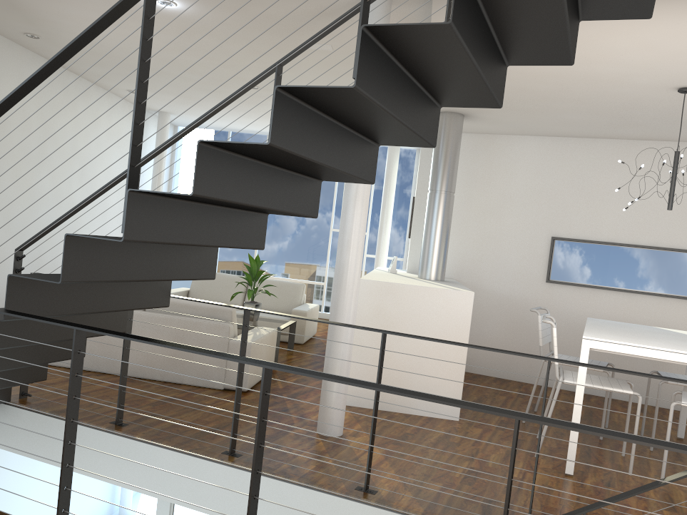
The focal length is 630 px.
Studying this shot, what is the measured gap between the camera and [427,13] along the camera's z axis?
359 centimetres

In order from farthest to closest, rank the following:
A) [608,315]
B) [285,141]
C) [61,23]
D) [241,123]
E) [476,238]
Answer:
1. [241,123]
2. [476,238]
3. [608,315]
4. [61,23]
5. [285,141]

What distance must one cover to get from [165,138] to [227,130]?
1084 millimetres

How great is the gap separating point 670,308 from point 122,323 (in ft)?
14.3

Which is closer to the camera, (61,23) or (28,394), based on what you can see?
(28,394)

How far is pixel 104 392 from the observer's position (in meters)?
3.82

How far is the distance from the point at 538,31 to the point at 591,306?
3.87 meters

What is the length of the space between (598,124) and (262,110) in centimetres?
356

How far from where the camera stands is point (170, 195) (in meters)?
2.09

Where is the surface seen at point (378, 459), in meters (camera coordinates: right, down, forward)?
(0.18, 1.02, 3.18)

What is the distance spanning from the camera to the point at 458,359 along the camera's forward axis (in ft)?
13.4

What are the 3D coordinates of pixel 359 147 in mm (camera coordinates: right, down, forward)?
(64, -429, 2472)

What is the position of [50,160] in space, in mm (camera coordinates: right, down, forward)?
(-2749, -906, 5934)

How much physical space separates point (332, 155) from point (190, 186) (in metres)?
6.95

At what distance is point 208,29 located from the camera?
4331 millimetres

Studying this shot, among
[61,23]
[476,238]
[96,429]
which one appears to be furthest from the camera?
[476,238]

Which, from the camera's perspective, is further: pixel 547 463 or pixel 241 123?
pixel 241 123

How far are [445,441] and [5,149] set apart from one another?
426 centimetres

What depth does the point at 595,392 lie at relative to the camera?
214 inches

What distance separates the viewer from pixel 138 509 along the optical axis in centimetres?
818

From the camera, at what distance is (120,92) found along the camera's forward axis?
6.86 m

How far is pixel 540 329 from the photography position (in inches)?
166

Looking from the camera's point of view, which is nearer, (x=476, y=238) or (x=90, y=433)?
(x=90, y=433)
